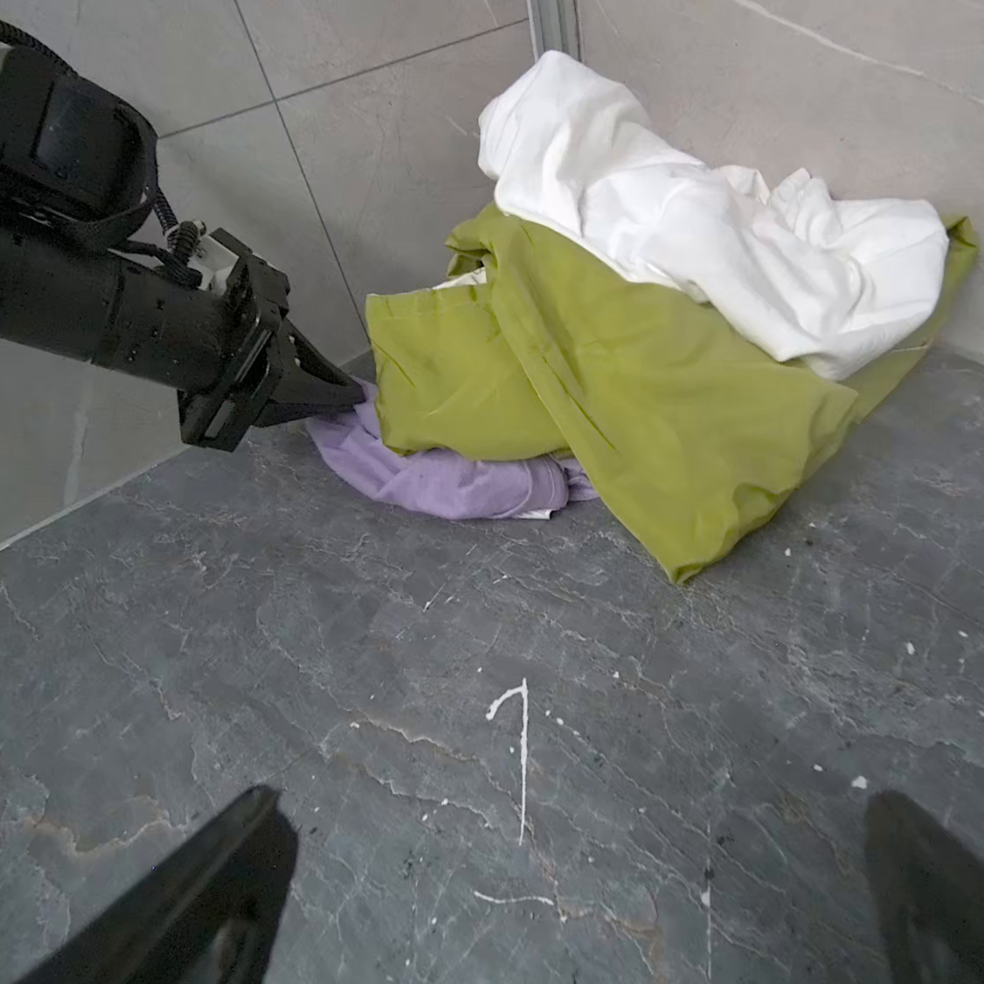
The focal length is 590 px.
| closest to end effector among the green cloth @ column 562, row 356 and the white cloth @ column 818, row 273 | The green cloth |
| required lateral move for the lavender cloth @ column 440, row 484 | Left |
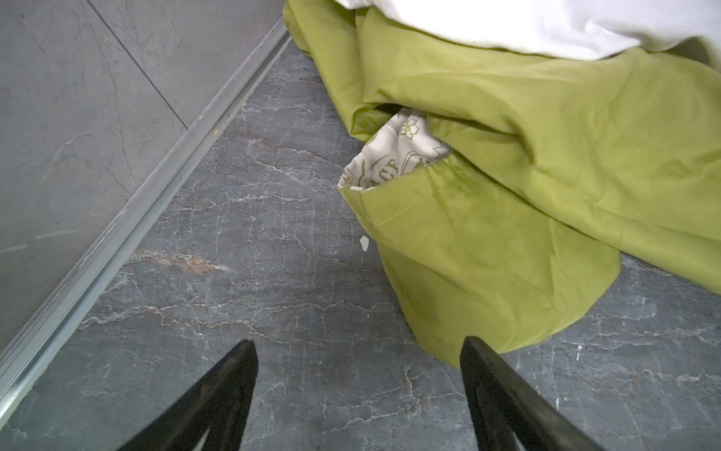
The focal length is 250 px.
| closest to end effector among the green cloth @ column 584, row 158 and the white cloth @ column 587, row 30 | The green cloth |
